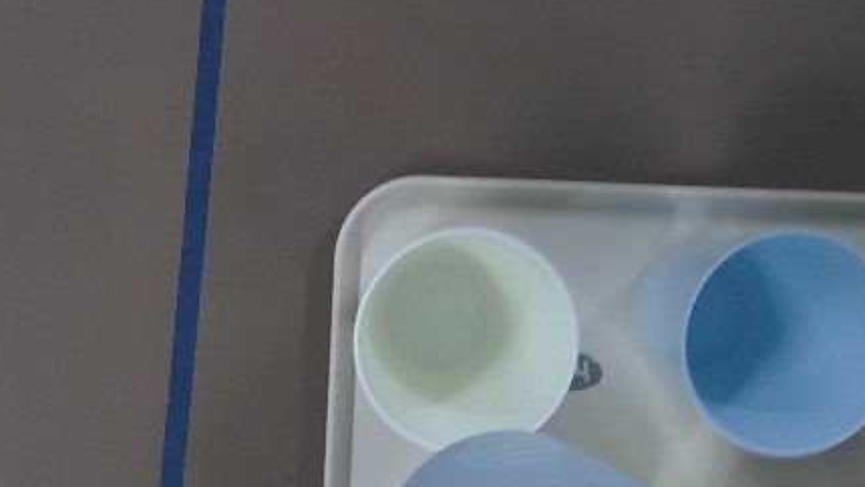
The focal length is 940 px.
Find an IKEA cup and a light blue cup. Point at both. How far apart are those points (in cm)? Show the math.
IKEA cup: at (467, 318), depth ≈ 40.0 cm
Light blue cup: at (779, 329), depth ≈ 38.3 cm
Offset across the image ≈ 12.5 cm
Depth offset = 40.0 − 38.3 = 1.7 cm
Distance = √(offset across the image² + depth offset²) = √(12.5² + 1.7²) = 12.6 cm
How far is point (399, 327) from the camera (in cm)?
39.9
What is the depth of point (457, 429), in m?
0.339
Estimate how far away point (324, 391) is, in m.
0.403
